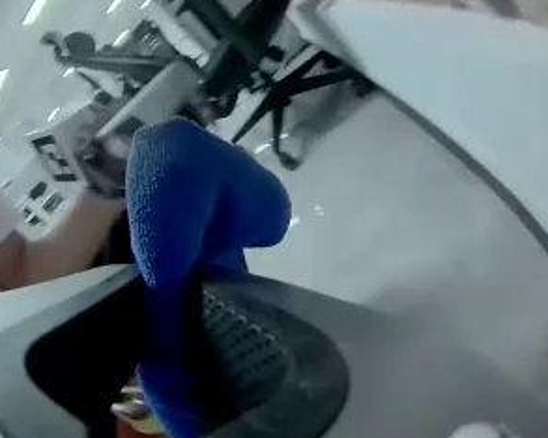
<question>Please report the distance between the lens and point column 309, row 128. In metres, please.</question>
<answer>Depth: 1.098 metres.</answer>
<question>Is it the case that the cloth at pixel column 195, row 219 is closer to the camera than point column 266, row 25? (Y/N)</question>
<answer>Y</answer>
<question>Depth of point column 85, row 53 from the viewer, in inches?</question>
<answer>It's about 27.9 inches away.</answer>
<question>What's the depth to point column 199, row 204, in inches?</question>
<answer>That's 4.0 inches.</answer>
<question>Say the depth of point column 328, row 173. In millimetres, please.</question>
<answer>The depth is 881 millimetres.</answer>
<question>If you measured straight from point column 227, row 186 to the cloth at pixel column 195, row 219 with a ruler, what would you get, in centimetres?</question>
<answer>1.9 centimetres</answer>
